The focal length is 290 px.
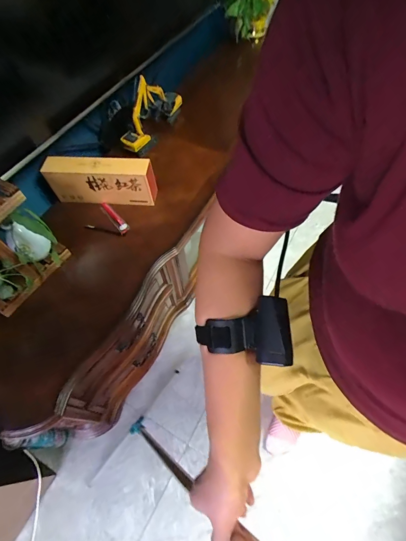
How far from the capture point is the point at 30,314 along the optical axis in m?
0.908

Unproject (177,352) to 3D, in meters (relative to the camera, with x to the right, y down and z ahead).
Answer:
(-0.109, 0.345, 1.219)

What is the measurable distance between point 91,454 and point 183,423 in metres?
0.356

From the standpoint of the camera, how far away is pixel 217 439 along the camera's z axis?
29.7cm

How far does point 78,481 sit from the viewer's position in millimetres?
1043

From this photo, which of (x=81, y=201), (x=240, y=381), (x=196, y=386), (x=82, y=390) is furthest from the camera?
(x=196, y=386)

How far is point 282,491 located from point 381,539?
0.333m

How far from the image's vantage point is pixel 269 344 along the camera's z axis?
0.954 feet

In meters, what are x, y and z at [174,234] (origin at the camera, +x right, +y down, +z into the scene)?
(-0.109, -0.138, 1.101)

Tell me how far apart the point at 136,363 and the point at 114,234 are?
0.476 m

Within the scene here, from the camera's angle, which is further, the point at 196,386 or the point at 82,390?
the point at 196,386

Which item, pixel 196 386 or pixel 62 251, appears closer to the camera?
pixel 62 251

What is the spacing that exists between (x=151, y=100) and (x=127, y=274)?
0.683 metres

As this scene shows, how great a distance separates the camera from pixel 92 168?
2.978 feet

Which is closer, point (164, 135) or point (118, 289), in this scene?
point (118, 289)

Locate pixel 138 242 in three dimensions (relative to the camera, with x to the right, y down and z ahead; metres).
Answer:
(-0.233, -0.100, 1.044)

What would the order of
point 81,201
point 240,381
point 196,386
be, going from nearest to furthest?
point 240,381
point 81,201
point 196,386

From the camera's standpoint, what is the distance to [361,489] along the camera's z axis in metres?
0.995

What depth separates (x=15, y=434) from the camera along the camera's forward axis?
26.36 inches

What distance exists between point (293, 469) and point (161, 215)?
39.63 inches

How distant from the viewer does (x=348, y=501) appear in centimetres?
98.4

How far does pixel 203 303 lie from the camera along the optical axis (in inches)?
12.67

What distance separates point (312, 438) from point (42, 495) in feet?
3.174
